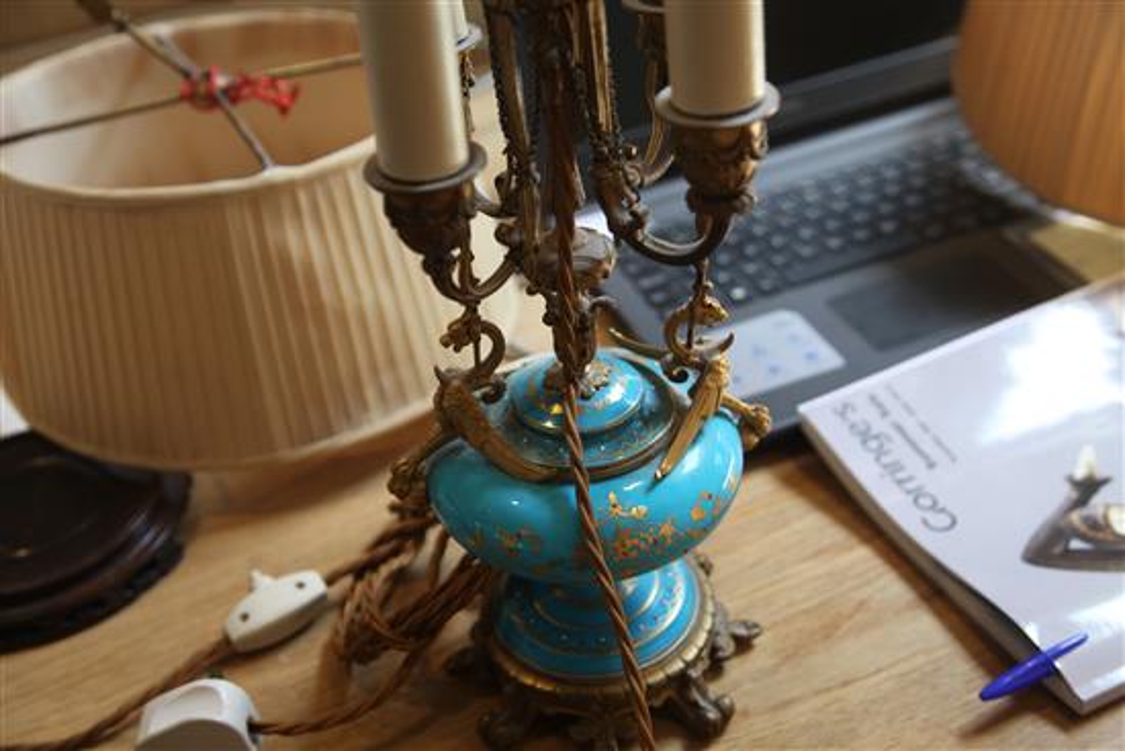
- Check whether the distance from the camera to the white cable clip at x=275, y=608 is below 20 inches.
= no
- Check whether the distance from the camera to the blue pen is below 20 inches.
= no
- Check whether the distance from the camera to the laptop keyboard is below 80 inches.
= yes
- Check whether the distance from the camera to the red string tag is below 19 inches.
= no
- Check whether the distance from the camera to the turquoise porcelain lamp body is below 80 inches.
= yes
